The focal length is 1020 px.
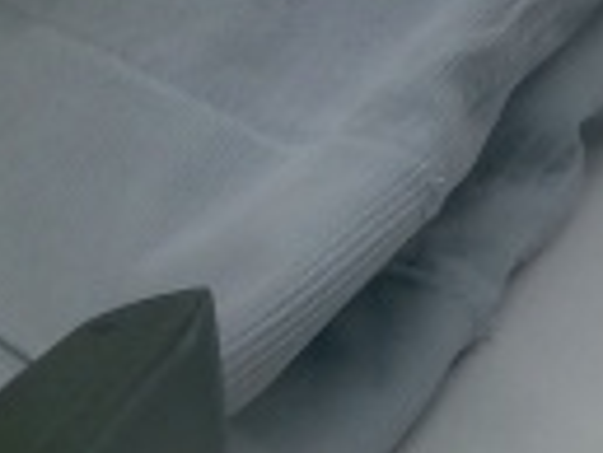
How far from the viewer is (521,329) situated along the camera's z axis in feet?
0.618

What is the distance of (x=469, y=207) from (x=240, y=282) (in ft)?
0.185

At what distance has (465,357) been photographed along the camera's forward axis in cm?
18.7

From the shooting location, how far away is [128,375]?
0.082m

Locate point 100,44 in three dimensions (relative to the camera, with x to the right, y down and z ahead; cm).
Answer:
(-3.7, -3.5, 21.5)

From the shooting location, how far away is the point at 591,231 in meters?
0.202

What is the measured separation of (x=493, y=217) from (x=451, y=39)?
40mm

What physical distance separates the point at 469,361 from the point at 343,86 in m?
0.056

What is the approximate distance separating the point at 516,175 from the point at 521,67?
2.9 cm

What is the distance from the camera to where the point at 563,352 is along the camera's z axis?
0.596ft

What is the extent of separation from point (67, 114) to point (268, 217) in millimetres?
54

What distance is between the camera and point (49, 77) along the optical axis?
217 millimetres

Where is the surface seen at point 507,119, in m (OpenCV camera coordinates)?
(0.043, -0.023, 0.210)

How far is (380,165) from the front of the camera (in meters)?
0.173

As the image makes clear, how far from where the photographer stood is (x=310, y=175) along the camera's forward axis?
0.182 meters

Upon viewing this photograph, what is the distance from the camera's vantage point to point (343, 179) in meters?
0.175

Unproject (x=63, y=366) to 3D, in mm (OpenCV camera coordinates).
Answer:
(-18, 11, 87)
